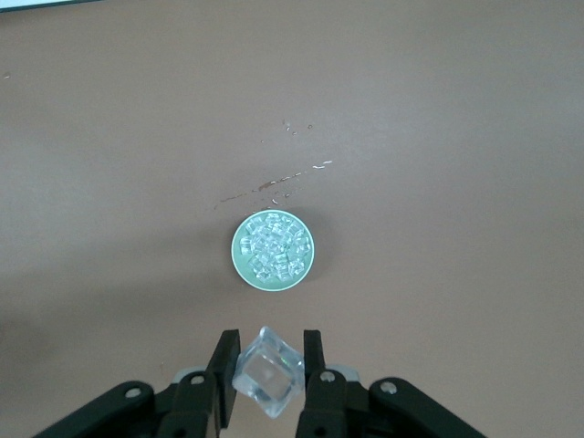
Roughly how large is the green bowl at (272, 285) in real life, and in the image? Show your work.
Physical size ≈ 13.5 cm
Opposite edges: (235, 232), (310, 269)
Size in pixels = √((310 − 235)² + (269 − 232)²) = 84 px
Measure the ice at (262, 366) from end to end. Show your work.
Physical size ≈ 2.9 cm
Opposite edges: (244, 351), (297, 394)
Size in pixels = √((297 − 244)² + (394 − 351)²) = 68 px
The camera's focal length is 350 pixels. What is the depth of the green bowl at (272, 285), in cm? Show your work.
Depth = focal length × physical size / size in pixels = 350 × 13.5 / 84 = 56.2 cm
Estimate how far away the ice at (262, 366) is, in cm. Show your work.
Depth = focal length × physical size / size in pixels = 350 × 2.9 / 68 = 14.9 cm
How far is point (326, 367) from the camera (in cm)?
12.6
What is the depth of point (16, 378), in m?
0.649
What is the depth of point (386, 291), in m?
0.633
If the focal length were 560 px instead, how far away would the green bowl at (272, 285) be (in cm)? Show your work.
Depth = focal length × physical size / size in pixels = 560 × 13.5 / 84 = 90.0 cm
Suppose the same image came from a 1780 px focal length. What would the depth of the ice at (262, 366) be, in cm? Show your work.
Depth = focal length × physical size / size in pixels = 1780 × 2.9 / 68 = 75.9 cm
